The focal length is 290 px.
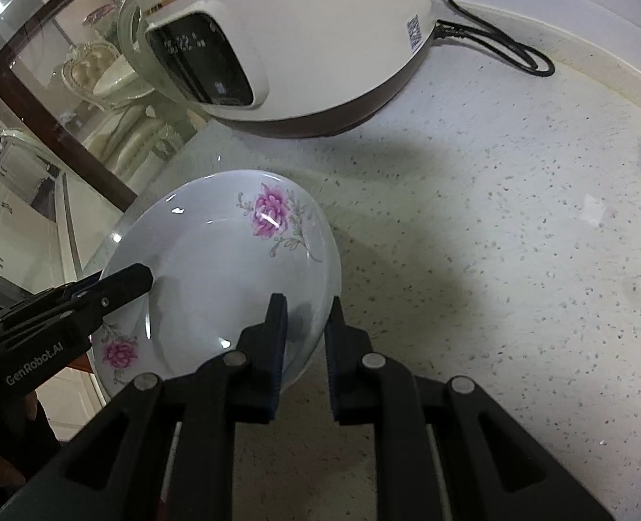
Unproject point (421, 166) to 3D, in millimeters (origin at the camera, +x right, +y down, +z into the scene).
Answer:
(72, -65, 190)

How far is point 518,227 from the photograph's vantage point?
0.502ft

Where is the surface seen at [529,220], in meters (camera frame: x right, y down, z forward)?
(0.135, -0.022, 0.152)

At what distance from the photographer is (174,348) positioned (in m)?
0.150

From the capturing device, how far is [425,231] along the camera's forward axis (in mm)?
171

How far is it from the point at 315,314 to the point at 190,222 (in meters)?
0.111

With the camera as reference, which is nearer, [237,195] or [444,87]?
[237,195]

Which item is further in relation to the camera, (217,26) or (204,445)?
(217,26)

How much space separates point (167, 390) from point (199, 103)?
8.68 inches

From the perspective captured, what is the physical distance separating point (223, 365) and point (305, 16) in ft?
0.579

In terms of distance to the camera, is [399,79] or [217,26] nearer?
[217,26]

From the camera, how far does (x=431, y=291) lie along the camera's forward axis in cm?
15.6

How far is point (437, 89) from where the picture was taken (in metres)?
0.220

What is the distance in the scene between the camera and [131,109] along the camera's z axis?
95.8cm

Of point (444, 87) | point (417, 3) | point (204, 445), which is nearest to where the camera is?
point (204, 445)

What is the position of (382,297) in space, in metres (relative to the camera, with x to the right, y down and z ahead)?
(0.035, 0.021, 0.163)

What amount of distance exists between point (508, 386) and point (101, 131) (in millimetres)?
1520

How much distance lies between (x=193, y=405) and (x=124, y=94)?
4.449 feet

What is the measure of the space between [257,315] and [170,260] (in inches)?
2.86

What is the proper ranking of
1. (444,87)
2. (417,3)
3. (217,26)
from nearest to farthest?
(217,26) < (417,3) < (444,87)

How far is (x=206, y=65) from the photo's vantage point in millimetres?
155

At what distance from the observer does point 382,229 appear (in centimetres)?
18.0

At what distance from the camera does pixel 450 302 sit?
15.0 centimetres
